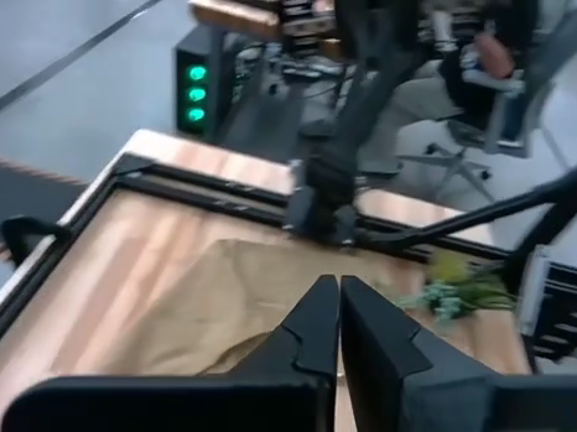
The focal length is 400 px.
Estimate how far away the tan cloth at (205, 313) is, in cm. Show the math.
Actual size ≈ 38.7 cm
Edge pixels: (102, 364), (334, 251)
Apparent size = √((334 - 102)² + (364 - 251)²) = 258 px
Depth = focal length · actual size / apparent size = 400 · 38.7 / 258 = 60.0 cm
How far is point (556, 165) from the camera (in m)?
2.96
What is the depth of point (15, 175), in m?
1.82
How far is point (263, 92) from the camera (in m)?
2.66
